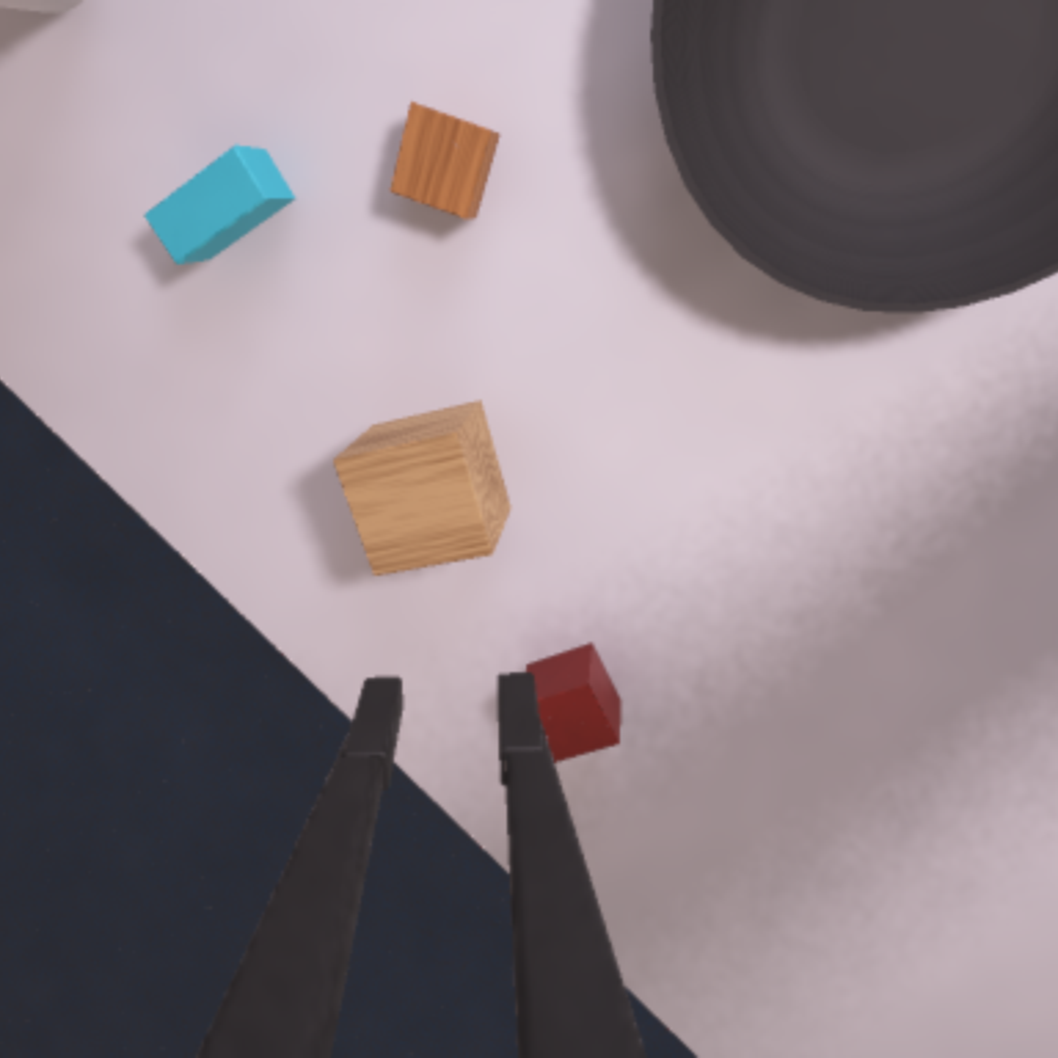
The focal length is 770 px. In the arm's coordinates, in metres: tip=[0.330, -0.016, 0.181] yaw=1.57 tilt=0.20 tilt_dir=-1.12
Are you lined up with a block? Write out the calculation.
Block: at (425, 489)
Going straight down, the gripper lands at: (535, 462)
Offset right in the picture ≈ -0.036 m
Offset up in the picture ≈ 0.004 m
Picture right, in the arm's axes = (cos(yaw), sin(yaw)) = (cos(1.57), sin(1.57)) = (0.001, 1.000)
Picture up, in the arm's axes = (-sin(yaw), cos(yaw)) = (-1.000, 0.001)
Move = offset right × picture right + offset up × picture up = -0.036 × (0.001, 1.000) + 0.004 × (-1.000, 0.001) = (-0.004, -0.036) m
Goal = tip + move = (0.330, -0.016) + (-0.004, -0.036) = (0.326, -0.052) m
Length of the move = √((-0.004)² + (-0.036)²) = 0.036 m
Lined up (within 0.02 m)? 0.036 ≥ 0.02, so no
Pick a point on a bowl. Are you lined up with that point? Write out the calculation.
Bowl: at (929, 133)
Going straight down, the gripper lands at: (535, 462)
Offset right in the picture ≈ 0.137 m
Offset up in the picture ≈ 0.123 m
Picture right, in the arm's axes = (cos(yaw), sin(yaw)) = (cos(1.57), sin(1.57)) = (0.001, 1.000)
Picture up, in the arm's axes = (-sin(yaw), cos(yaw)) = (-1.000, 0.001)
Move = offset right × picture right + offset up × picture up = 0.137 × (0.001, 1.000) + 0.123 × (-1.000, 0.001) = (-0.123, 0.137) m
Goal = tip + move = (0.330, -0.016) + (-0.123, 0.137) = (0.207, 0.121) m
Length of the move = √((-0.123)² + 0.137²) = 0.184 m
Lined up (within 0.02 m)? 0.184 ≥ 0.02, so no
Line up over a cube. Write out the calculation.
Cube: at (577, 703)
Going straight down, the gripper lands at: (535, 462)
Offset right in the picture ≈ 0.023 m
Offset up in the picture ≈ -0.101 m
Picture right, in the arm's axes = (cos(yaw), sin(yaw)) = (cos(1.57), sin(1.57)) = (0.001, 1.000)
Picture up, in the arm's axes = (-sin(yaw), cos(yaw)) = (-1.000, 0.001)
Move = offset right × picture right + offset up × picture up = 0.023 × (0.001, 1.000) + (-0.101) × (-1.000, 0.001) = (0.101, 0.023) m
Goal = tip + move = (0.330, -0.016) + (0.101, 0.023) = (0.431, 0.007) m
Length of the move = √(0.101² + 0.023²) = 0.104 m
Lined up before the move (within 0.02 m)? 0.104 ≥ 0.02, so no
